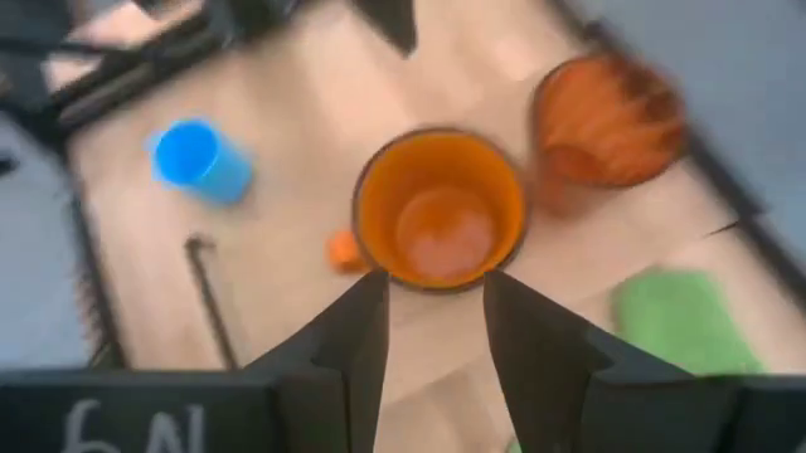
Query: Would a 0.4 m advance of the TCP along its approach vector fall short of the orange mug near (x=441, y=194)?
Result: no
